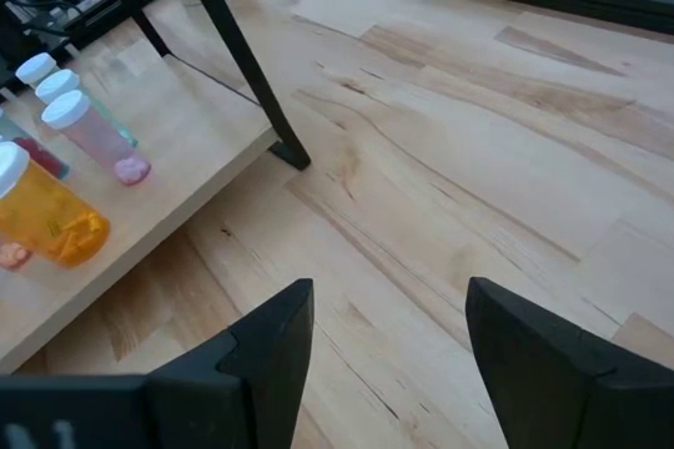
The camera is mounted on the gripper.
Question: distance left right from fingers to the white bottle cap at <63, 81>?
Answer: 7.7 inches left

Question: if the hand moves 20 inches straight ahead, does it still fall short of the white bottle cap at <63, 81>
(Y/N)
Answer: N

Question: How big is the gap between the gripper tips and the pale round cap at <68, 107>?
Answer: 9.2 inches

Question: Find how much the white bottle cap at <63, 81> is above or below the end effector axis, per the wrist camera.
Answer: 2.0 inches up

